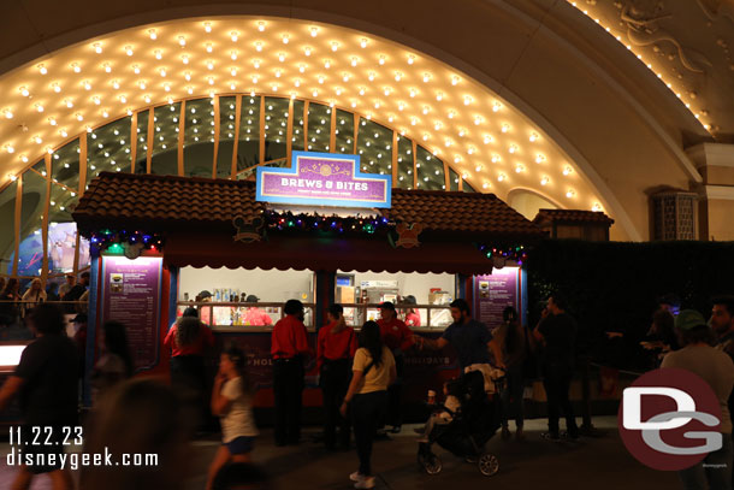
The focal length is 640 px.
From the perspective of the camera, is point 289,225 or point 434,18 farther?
point 434,18

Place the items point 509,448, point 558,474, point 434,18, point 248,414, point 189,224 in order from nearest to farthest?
point 248,414 → point 558,474 → point 509,448 → point 189,224 → point 434,18

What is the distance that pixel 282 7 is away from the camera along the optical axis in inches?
635

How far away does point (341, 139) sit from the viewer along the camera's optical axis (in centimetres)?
2217

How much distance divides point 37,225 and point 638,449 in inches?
751

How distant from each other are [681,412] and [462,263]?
19.2 feet

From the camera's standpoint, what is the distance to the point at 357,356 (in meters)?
6.13

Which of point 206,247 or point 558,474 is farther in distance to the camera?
point 206,247

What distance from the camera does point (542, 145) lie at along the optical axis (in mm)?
18156

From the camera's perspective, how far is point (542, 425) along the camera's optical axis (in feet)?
31.3

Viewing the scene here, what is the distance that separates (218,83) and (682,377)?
18487mm

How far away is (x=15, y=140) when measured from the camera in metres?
18.5

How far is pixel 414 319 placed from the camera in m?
10.8

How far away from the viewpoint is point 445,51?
1691cm

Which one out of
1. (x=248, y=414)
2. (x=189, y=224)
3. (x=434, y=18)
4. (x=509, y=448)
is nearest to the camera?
(x=248, y=414)

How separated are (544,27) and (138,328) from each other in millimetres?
12767

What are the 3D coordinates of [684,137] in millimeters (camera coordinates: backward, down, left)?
(-17500, -2931, -8678)

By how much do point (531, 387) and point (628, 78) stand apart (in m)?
10.8

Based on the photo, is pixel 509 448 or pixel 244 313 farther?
pixel 244 313

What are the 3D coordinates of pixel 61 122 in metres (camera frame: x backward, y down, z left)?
(-19.28, -3.70, 9.20)

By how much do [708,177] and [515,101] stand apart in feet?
18.1

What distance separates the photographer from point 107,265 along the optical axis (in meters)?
9.60

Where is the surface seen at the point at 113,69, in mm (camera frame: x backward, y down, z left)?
(-17656, -4851, 6994)
